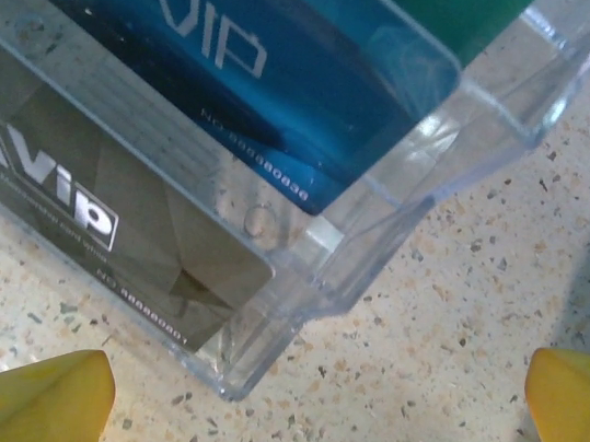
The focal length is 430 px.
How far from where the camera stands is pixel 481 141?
12.7 centimetres

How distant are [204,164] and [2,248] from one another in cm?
5.2

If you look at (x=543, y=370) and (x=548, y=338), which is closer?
(x=543, y=370)

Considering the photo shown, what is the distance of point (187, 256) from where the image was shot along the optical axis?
75 mm

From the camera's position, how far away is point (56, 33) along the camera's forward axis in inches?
4.47

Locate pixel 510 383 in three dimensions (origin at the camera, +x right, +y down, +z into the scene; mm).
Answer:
(61, 46, 119)

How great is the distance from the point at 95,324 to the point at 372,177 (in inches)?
3.20

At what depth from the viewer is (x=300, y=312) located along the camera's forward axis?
0.114 m

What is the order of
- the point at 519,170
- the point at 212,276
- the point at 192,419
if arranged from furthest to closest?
the point at 519,170 > the point at 192,419 > the point at 212,276

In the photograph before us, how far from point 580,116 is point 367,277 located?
89 mm

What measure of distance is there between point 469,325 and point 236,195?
0.074m

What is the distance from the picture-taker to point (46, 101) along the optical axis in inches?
2.62

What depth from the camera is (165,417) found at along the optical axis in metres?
0.106

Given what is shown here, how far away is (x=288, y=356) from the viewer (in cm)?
11.2

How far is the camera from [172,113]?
115 millimetres

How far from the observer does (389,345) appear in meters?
0.116

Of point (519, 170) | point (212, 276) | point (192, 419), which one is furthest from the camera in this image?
point (519, 170)

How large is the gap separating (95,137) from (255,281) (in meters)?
0.033

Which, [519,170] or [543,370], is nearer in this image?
[543,370]

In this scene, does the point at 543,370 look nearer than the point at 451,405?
Yes

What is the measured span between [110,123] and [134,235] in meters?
0.046

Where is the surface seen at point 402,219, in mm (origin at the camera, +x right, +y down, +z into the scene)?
(30, 0, 121)

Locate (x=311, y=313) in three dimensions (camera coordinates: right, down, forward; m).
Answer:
(0.004, 0.025, 0.114)
